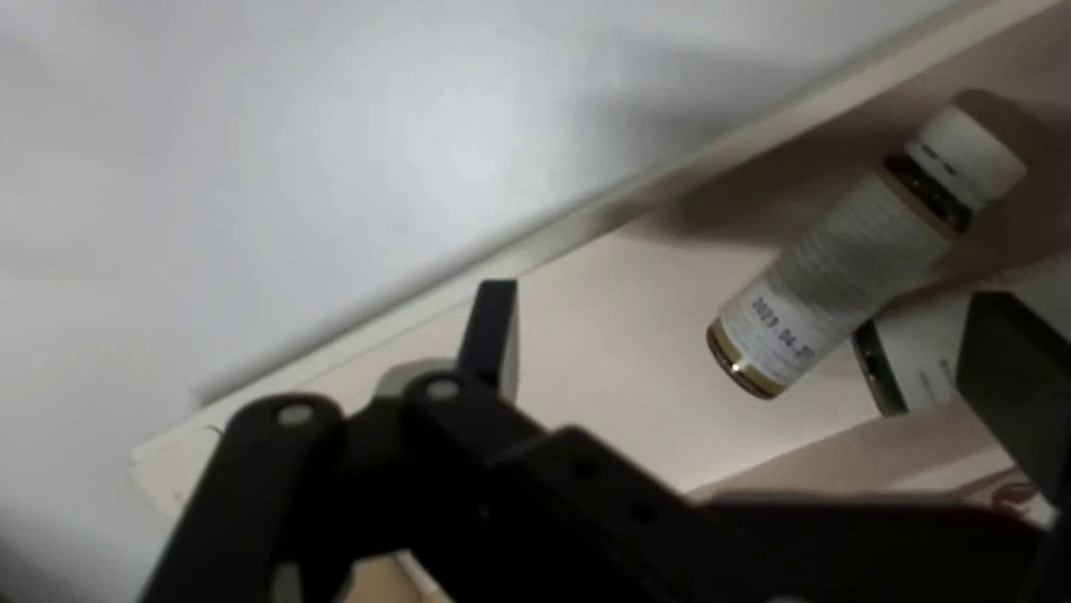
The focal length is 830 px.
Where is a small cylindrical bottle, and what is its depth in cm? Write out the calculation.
Position in the image: (845, 279)
Endpoints: (732, 377), (1021, 115)
Span in pixels = sqrt((1021 - 732)^2 + (377 - 115)^2) = 390 px
Physical span ≈ 9.0 cm
Distance from the camera = focal length * physical span / span in pixels = 830 * 9.0 / 390 = 19.2 cm
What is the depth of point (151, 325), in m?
0.25
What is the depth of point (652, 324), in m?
0.22
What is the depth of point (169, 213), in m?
0.24
